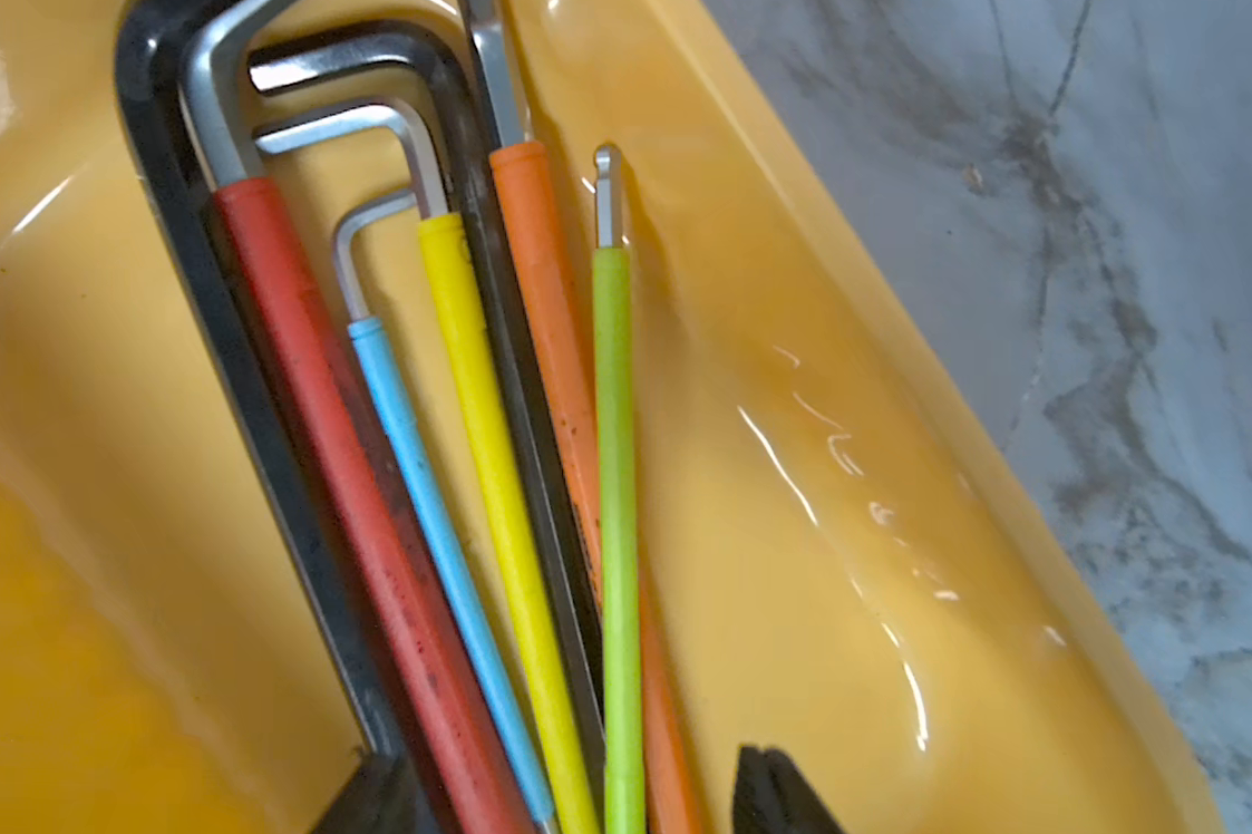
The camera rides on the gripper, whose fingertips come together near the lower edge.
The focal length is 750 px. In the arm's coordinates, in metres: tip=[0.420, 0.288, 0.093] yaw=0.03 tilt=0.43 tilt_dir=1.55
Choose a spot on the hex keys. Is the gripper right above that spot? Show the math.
Hex keys: at (507, 508)
Going straight down, the gripper lands at: (575, 608)
Gap right in the picture ≈ -0.014 m
Gap up in the picture ≈ 0.021 m
Picture right, in the arm's axes = (cos(yaw), sin(yaw)) = (cos(0.03), sin(0.03)) = (1.000, 0.030)
Picture up, in the arm's axes = (-sin(yaw), cos(yaw)) = (-0.030, 1.000)
Move = gap right · picture right + gap up · picture up = -0.014 · (1.000, 0.030) + 0.021 · (-0.030, 1.000) = (-0.015, 0.021) m
Goal = tip + move = (0.420, 0.288) + (-0.015, 0.021) = (0.405, 0.309) m
Distance to move = √((-0.015)² + 0.021²) = 0.026 m
Lined up (within 0.02 m)? 0.026 ≥ 0.02, so no
